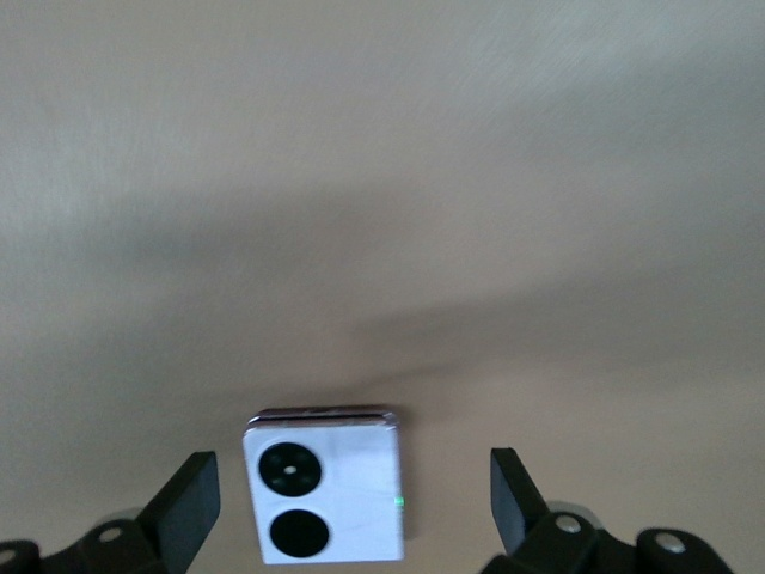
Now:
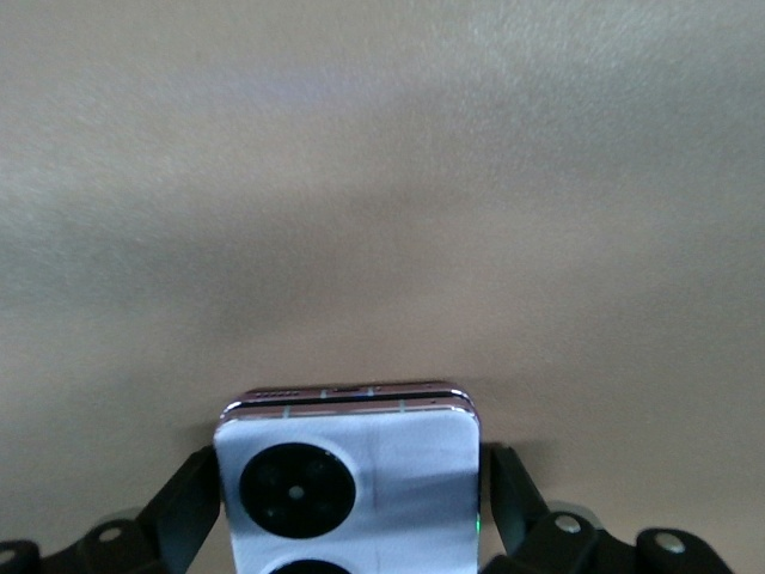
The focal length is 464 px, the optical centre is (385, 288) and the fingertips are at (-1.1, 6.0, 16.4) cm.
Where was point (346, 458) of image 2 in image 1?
[317, 451]
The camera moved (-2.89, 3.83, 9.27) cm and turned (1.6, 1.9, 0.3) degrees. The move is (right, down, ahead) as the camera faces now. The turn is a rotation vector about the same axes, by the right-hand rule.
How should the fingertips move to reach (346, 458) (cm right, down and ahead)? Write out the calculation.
Match in image 1: (317, 451)
Lens distortion: small
Without the rotation = (317, 451) rotated by (-1.6, -1.9, -0.3) degrees = (301, 467)
Shift in x = 301 - 346 = -45 px
Pixels from centre = 301 - 385 = -84 px
Depth = (focal length · move right - pixels from centre · move ahead) / shift = (464 · (-2.89) - (-84) · 9.27) / (-45) = (-1340.96 - (-778.68)) / (-45) = -562.28 / (-45) = 12.5 cm
Right of the camera = (x - centre x) · depth / focal length = (346 - 385) · 12.5 / 464 = -1.1 cm
Down from the camera = (y - centre y) · depth / focal length = (458 - 288) · 12.5 / 464 = 4.6 cm
Offset = (right, down, depth) - fingertips = (-1.1, 4.6, 12.5) - (-1.1, 6.0, 16.4) = (0.0, -1.4, -3.9) cm
Would closing now pinch that exact spot? no
